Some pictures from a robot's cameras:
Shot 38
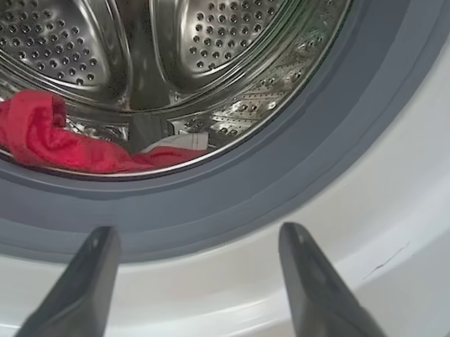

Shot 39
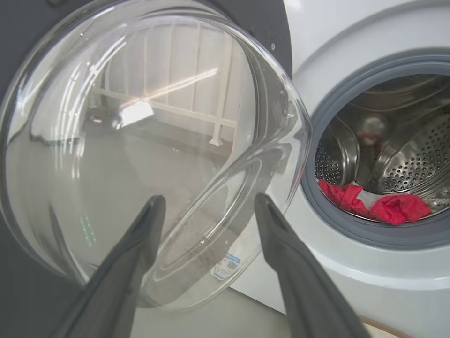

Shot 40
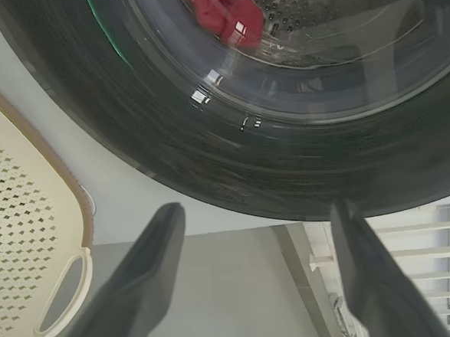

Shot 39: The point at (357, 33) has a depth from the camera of 35.0 centimetres.
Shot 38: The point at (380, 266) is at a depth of 28.7 centimetres.
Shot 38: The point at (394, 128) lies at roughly 23.5 centimetres from the camera.
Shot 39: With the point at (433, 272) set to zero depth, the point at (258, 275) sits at 15.2 centimetres.
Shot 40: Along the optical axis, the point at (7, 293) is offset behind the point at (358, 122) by 11.4 centimetres.
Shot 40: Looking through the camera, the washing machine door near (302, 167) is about 35.1 centimetres away.
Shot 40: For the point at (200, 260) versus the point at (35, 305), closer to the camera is the point at (35, 305).
